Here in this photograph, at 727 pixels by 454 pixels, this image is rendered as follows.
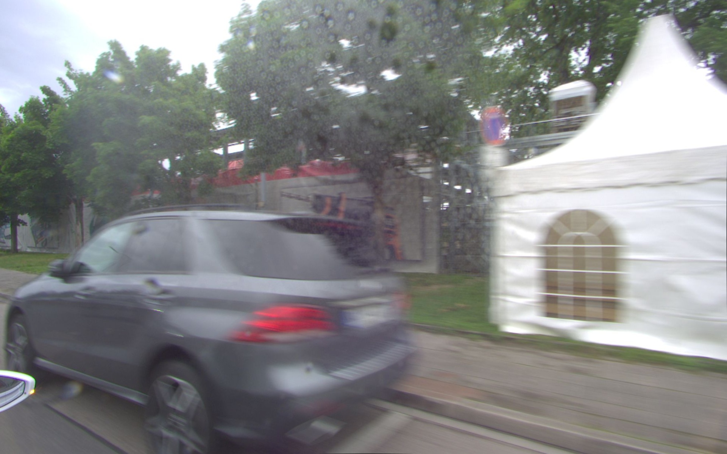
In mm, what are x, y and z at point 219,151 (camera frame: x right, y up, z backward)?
(-6399, 3518, -16424)

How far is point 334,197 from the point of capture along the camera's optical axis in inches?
529

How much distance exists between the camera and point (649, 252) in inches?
177

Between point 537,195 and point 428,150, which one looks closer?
point 537,195

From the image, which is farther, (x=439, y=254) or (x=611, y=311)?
(x=439, y=254)

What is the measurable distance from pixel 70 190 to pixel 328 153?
17070 millimetres

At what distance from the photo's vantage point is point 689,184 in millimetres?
4320

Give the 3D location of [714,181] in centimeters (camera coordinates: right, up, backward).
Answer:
(396, 57, -420)

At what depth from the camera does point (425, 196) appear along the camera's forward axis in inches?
452

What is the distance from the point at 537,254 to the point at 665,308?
5.00 feet

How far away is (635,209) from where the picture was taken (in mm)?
4570

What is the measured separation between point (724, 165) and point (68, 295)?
680cm

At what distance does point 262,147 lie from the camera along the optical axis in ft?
28.3

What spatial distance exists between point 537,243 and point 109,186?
1347 centimetres

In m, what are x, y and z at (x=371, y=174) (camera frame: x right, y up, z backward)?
(0.17, 1.30, -8.44)

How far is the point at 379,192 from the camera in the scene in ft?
32.1

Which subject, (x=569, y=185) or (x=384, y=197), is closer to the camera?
(x=569, y=185)

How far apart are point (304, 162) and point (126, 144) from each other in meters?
8.67

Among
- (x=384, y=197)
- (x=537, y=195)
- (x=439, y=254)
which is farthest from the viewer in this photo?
(x=439, y=254)

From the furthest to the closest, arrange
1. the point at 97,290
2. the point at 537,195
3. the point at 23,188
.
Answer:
the point at 23,188 > the point at 537,195 > the point at 97,290

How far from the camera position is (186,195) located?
47.3ft

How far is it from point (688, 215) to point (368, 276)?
4096mm

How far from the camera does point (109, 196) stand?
13.3m
